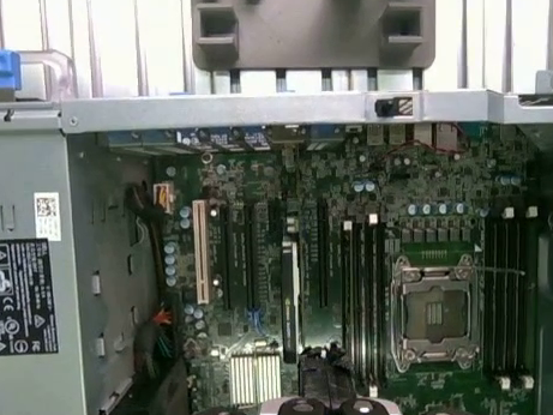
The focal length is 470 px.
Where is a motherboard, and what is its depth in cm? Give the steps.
Pixel: (376, 244)
Endpoints: (166, 277), (534, 277)
Span in the image = 534 − 166 = 368 px
Real span ≈ 31.7 cm
Depth = focal length × real span ÷ span in the image = 470 × 31.7 ÷ 368 = 40.5 cm
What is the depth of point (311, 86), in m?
0.410
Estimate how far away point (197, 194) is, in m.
0.397
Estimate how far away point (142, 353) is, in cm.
33.8
